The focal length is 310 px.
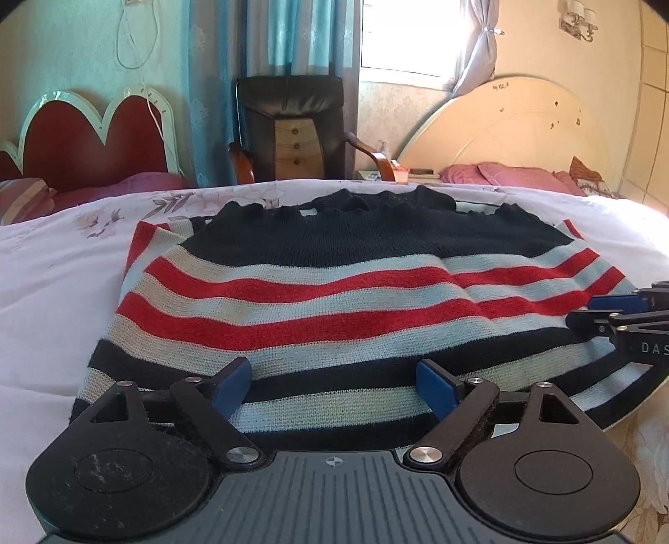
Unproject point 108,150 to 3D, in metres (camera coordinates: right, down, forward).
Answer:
(-1.124, -0.696, 1.145)

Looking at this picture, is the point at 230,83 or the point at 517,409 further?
the point at 230,83

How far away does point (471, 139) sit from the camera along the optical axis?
1.473m

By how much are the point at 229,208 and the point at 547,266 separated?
11.88 inches

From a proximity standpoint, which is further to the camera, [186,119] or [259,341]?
[186,119]

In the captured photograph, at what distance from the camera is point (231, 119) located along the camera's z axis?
1189mm

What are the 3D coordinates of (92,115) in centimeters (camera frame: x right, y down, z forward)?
(-119.7, -86.3, 101.4)

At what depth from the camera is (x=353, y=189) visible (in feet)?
1.145

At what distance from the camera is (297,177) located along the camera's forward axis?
1.223m

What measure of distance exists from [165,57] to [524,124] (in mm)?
1968

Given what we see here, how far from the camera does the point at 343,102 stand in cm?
120.9

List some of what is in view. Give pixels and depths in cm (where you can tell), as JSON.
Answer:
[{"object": "red headboard", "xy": [92, 133], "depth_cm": 106.3}, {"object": "cream headboard", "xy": [502, 133], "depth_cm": 144.7}, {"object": "white floral bedspread", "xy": [54, 284]}, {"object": "black armchair", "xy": [293, 125], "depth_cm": 112.6}, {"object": "small knitted sweater", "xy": [335, 301], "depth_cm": 18.5}]

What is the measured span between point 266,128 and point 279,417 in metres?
1.205

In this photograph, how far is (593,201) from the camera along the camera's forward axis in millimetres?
454

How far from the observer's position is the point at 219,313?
0.180 metres

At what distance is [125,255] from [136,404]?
22.2 centimetres

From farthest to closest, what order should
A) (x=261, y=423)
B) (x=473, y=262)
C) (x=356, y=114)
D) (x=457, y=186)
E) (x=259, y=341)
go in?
(x=356, y=114) → (x=457, y=186) → (x=473, y=262) → (x=259, y=341) → (x=261, y=423)

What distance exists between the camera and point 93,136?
1.072 meters
